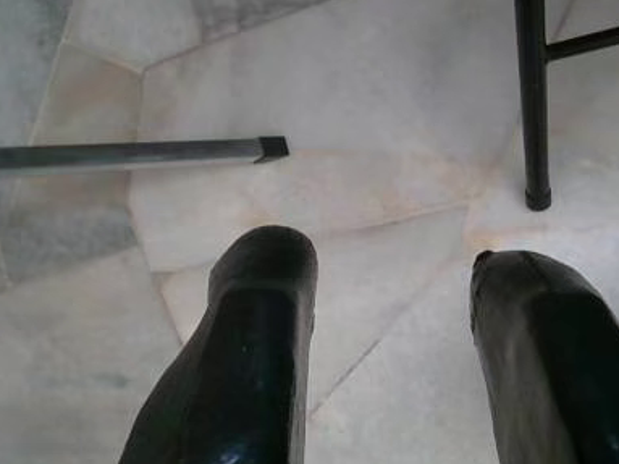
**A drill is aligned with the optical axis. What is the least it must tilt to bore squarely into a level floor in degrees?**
17 deg

